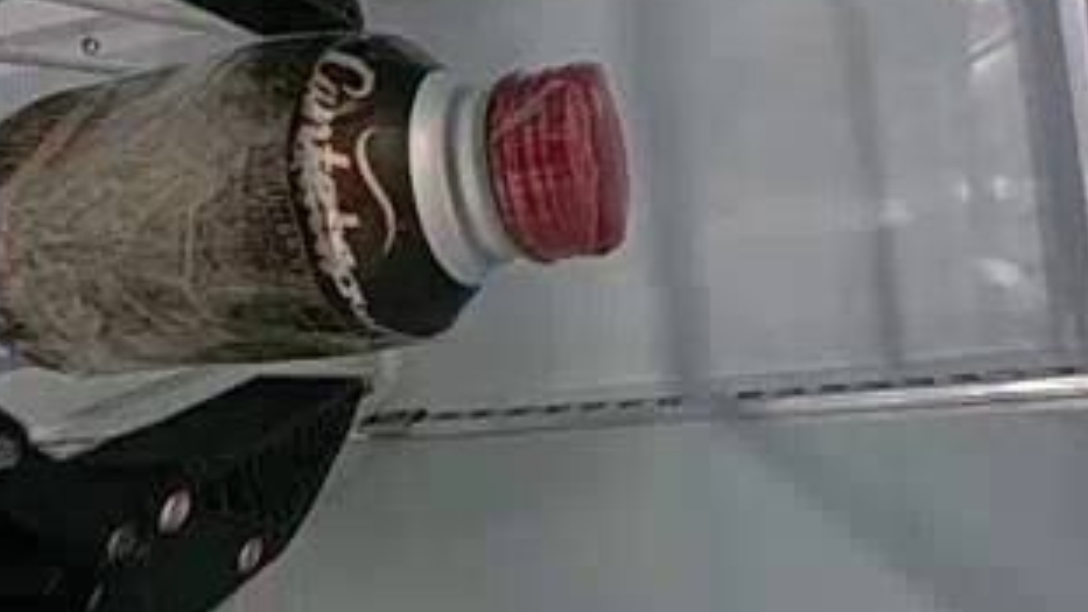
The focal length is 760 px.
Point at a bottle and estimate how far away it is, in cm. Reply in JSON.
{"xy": [264, 204], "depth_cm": 14.2}
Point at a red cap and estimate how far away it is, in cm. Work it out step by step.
Location: (557, 152)
Endpoints: (546, 72), (570, 252)
Span in the image = √((570 - 546)² + (252 - 72)²) = 182 px
True span ≈ 3.6 cm
Distance = focal length × true span / span in the image = 760 × 3.6 / 182 = 15.0 cm
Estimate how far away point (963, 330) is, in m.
0.285
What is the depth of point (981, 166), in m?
0.280
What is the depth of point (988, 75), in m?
0.278
